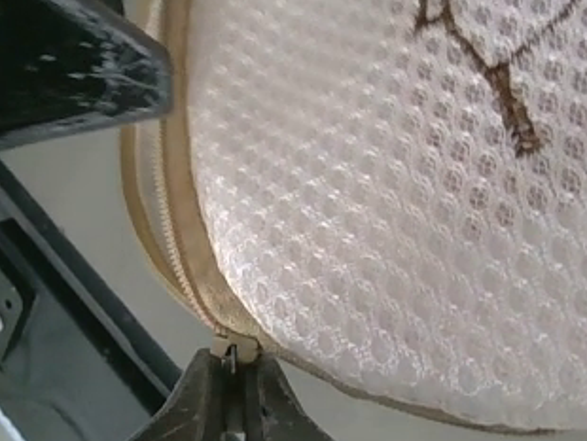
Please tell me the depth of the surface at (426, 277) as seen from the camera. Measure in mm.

114

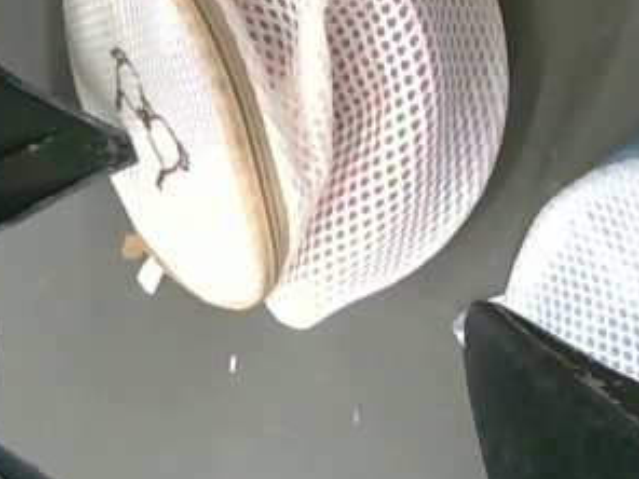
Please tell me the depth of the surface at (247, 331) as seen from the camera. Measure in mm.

377

